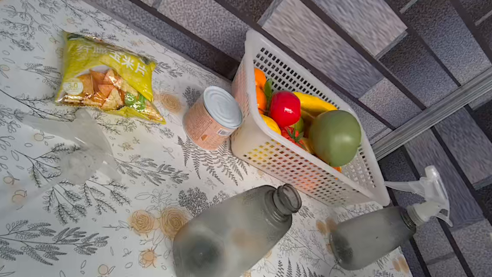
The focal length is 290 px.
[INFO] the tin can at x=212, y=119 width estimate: 3.6 inches
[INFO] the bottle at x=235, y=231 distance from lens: 10.9 inches
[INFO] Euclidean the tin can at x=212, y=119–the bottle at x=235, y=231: 7.5 inches
